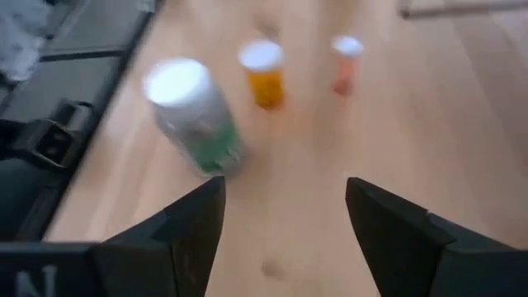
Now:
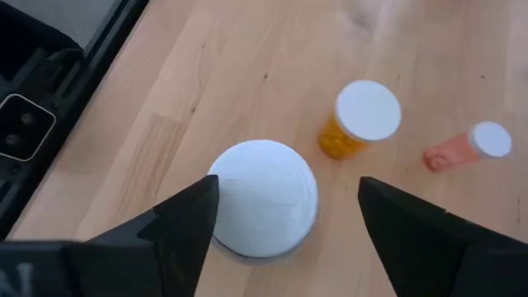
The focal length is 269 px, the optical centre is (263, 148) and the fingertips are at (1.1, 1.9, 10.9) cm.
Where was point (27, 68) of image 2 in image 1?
[59, 108]
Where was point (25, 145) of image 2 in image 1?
[58, 155]
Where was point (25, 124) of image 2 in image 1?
[59, 140]
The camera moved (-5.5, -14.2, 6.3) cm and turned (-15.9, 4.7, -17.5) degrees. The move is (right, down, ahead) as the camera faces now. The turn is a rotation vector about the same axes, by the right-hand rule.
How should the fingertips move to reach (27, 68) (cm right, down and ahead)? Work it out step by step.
Match in image 1: (59, 108)
Lens distortion: small
Without the rotation = (59, 108) rotated by (15.9, -4.7, 17.5) degrees = (31, -58)
Shift in y = -58 − 68 = -126 px
Pixels from centre = -58 − 148 = -206 px
Depth = (focal length × move down − pixels from centre × move ahead) ÷ shift = (269 × (-14.2) − (-206) × 6.3) ÷ (-126) = (-3819.8 − (-1297.8)) ÷ (-126) = -2522 ÷ (-126) = 20.0 cm
Right of the camera ≈ -17.8 cm
Down from the camera ≈ -6.0 cm
Offset = (right, down, depth) − fingertips = (-17.8, -6.0, 20.0) − (1.1, 1.9, 10.9) = (-18.9, -7.9, 9.1) cm
Would the fingertips close on that exact spot? no
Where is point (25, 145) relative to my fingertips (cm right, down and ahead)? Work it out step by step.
Match in image 1: (58, 155)
Lens distortion: small
Without the rotation = (58, 155) rotated by (15.9, -4.7, 17.5) degrees = (26, 2)
Shift in y = 2 − 145 = -143 px
Pixels from centre = 2 − 148 = -146 px
Depth = (focal length × move down − pixels from centre × move ahead) ÷ shift = (269 × (-14.2) − (-146) × 6.3) ÷ (-143) = (-3819.8 − (-919.8)) ÷ (-143) = -2900 ÷ (-143) = 20.3 cm
Right of the camera ≈ -18.2 cm
Down from the camera ≈ -0.2 cm
Offset = (right, down, depth) − fingertips = (-18.2, -0.2, 20.3) − (1.1, 1.9, 10.9) = (-19.3, -2.1, 9.4) cm
Would the fingertips close on that exact spot? no
